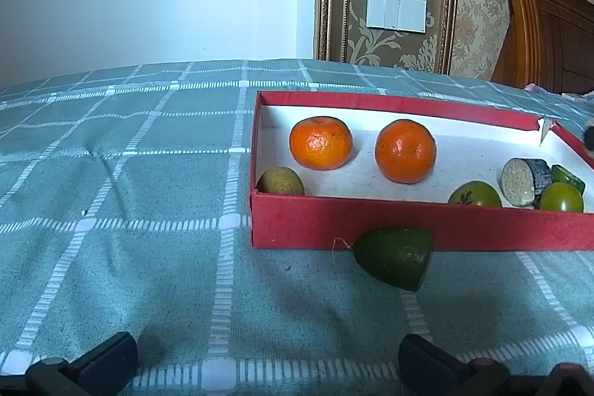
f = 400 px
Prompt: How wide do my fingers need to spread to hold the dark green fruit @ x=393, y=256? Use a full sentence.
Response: The dark green fruit @ x=393, y=256 is roughly 1.1 inches across.

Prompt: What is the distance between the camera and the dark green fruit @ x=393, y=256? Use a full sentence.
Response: The dark green fruit @ x=393, y=256 is at a depth of 6.8 inches.

